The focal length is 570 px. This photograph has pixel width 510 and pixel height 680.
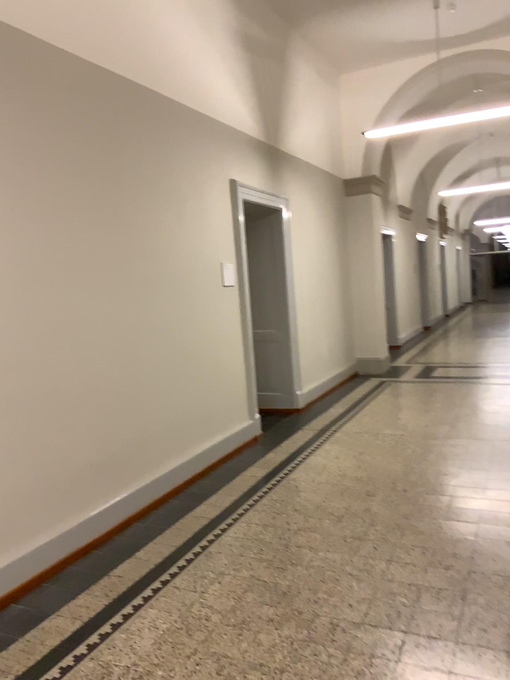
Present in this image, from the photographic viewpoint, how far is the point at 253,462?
4813 mm

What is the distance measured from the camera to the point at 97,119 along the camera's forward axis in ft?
12.2

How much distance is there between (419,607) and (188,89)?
421 cm

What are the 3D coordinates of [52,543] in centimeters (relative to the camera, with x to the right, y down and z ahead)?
(-114, 114, 321)

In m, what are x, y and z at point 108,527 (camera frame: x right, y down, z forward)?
(-0.92, 1.18, 3.61)

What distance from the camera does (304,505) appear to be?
380 centimetres

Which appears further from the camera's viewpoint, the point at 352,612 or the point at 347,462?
the point at 347,462

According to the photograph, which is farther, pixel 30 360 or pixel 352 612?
pixel 30 360

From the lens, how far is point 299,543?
10.8ft

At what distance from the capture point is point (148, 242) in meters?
4.21

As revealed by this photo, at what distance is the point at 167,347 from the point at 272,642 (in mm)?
2437

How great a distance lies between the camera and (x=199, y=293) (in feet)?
15.8

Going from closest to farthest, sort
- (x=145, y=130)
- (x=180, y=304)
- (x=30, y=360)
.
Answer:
1. (x=30, y=360)
2. (x=145, y=130)
3. (x=180, y=304)

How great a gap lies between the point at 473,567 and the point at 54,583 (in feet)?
7.08

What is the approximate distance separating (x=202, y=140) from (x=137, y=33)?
3.39 feet

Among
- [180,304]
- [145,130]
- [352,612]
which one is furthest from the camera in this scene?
[180,304]

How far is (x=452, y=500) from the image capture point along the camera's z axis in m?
3.72

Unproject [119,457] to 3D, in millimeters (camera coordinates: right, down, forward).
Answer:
(-915, 790, 3852)

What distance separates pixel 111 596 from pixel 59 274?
1799 mm

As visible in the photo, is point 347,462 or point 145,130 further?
point 347,462

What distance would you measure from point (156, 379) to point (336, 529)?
171 centimetres

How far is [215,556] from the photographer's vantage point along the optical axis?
3.18 meters

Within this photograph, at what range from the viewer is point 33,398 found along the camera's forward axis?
317 cm
